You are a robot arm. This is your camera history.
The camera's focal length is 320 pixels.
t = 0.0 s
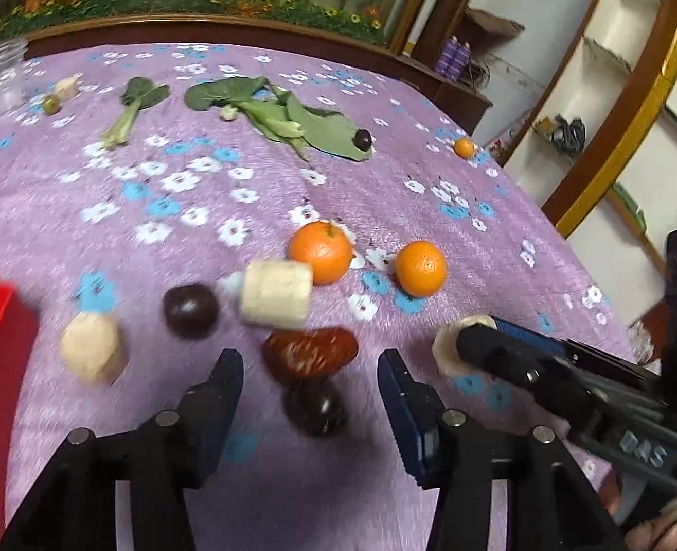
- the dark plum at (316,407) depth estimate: 12.1 cm
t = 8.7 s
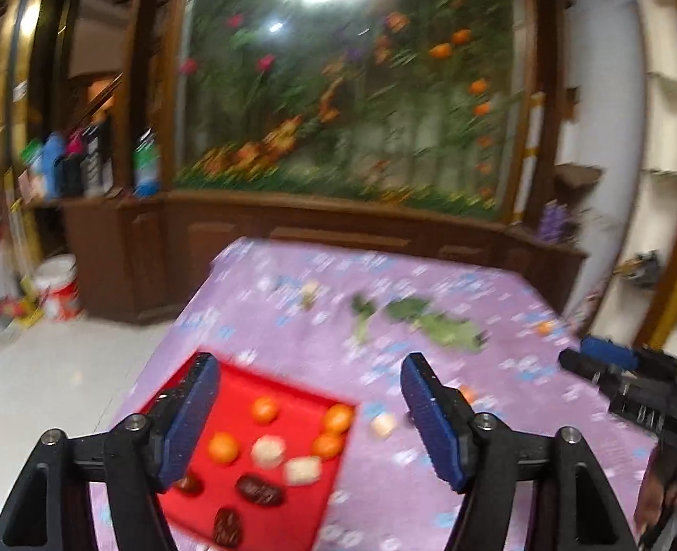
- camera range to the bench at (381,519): 26.2 cm
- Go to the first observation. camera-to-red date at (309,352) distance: 13.2 cm
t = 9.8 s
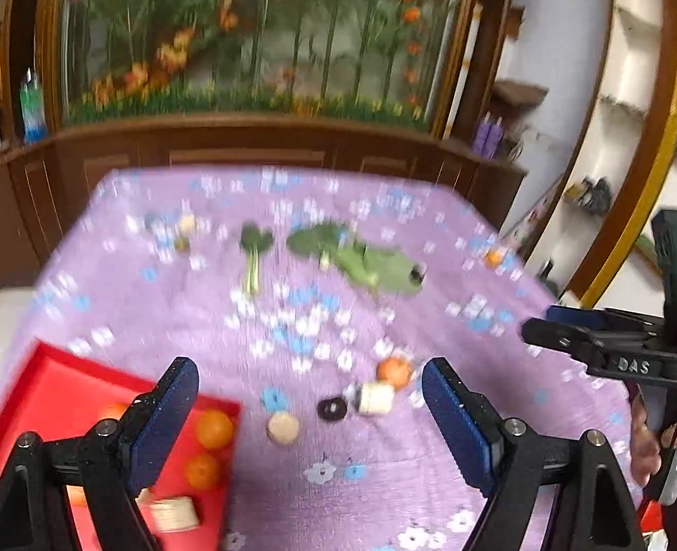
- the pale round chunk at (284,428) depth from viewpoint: 25.1 cm
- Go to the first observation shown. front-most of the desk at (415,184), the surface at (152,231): the surface at (152,231)
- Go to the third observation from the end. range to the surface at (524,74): 118.2 cm
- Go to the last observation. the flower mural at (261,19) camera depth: 92.4 cm
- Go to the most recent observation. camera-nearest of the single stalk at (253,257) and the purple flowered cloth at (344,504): the purple flowered cloth
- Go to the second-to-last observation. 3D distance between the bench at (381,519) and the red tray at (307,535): 8.0 cm
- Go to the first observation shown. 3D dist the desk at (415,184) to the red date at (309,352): 23.7 cm
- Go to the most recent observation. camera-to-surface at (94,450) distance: 5.2 cm
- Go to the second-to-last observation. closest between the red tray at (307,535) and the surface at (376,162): the red tray at (307,535)
